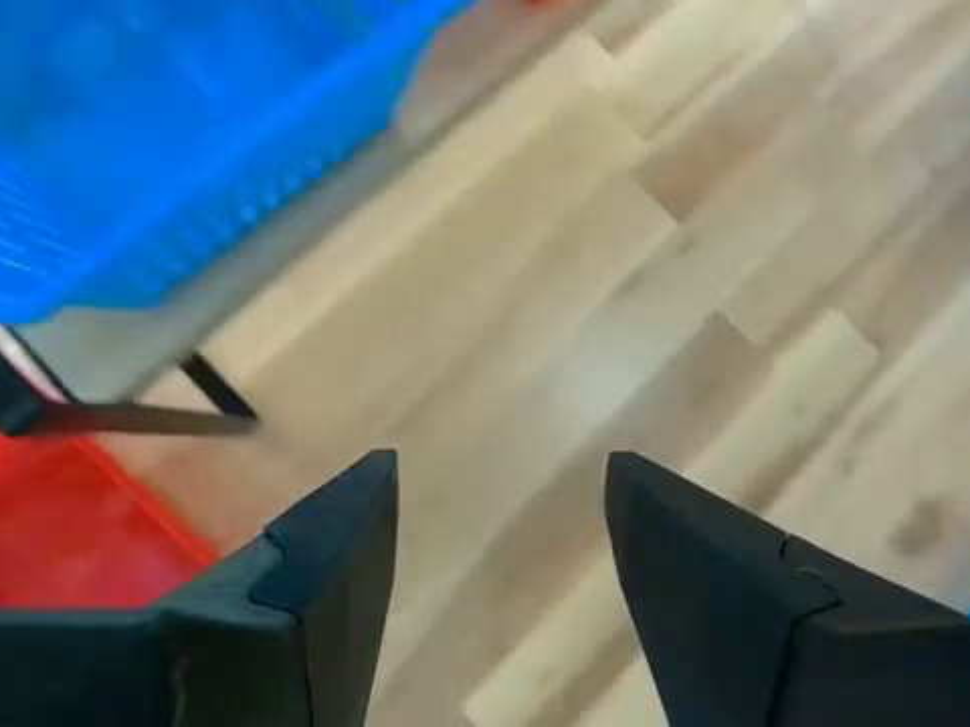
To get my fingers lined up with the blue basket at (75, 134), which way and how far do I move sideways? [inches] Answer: Looks like 4.4 in to the left.
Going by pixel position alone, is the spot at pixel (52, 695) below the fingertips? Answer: Yes.
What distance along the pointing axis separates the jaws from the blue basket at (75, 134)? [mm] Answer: 87 mm forward.
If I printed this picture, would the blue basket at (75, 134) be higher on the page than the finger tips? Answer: Yes.
